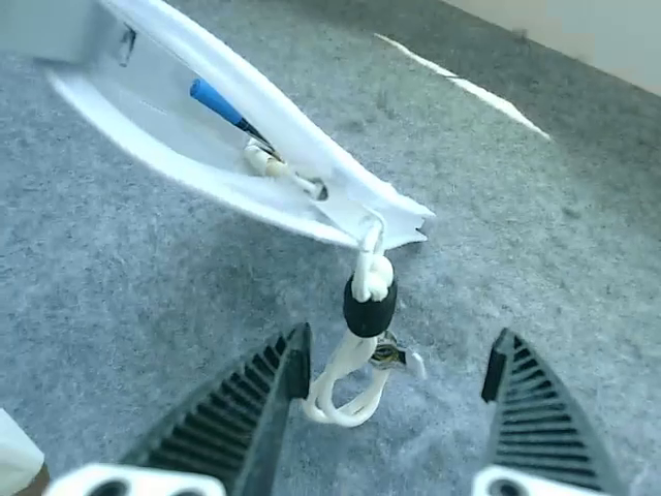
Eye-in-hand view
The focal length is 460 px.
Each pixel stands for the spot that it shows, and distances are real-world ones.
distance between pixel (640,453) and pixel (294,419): 17.6cm
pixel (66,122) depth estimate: 37.2cm
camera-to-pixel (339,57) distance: 42.9cm
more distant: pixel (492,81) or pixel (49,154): pixel (492,81)
